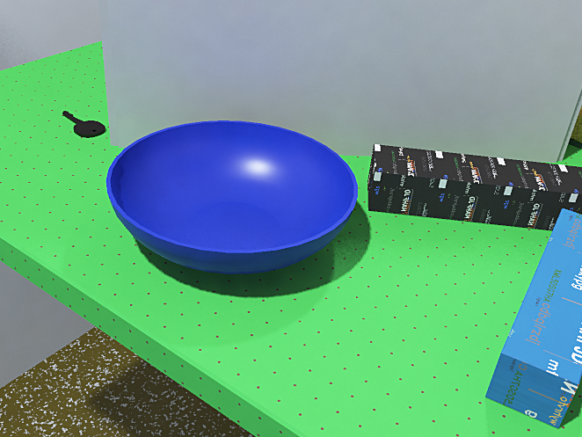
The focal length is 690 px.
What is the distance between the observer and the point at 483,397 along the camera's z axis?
425 mm

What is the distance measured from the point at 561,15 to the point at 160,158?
37.0 centimetres

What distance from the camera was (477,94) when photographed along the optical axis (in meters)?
0.641

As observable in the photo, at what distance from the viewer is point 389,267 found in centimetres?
52.7

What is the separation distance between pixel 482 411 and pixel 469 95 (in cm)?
32.8

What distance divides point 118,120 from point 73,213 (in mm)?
115

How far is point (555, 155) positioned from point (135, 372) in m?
1.017

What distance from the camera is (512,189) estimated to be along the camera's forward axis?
567mm

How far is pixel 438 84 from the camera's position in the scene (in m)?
0.633

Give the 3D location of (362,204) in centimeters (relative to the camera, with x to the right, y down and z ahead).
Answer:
(6.2, -1.2, 59.8)

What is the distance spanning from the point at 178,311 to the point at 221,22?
0.843ft

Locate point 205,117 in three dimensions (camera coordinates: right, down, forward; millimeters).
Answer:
(-78, -92, 634)

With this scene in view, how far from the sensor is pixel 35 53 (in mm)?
1128

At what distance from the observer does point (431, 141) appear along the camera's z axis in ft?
2.186

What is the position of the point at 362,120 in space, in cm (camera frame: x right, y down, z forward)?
(6.8, -9.2, 64.8)

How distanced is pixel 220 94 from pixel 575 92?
334 mm

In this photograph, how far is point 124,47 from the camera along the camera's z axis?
59.1 cm

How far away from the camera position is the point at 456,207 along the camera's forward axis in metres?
0.581
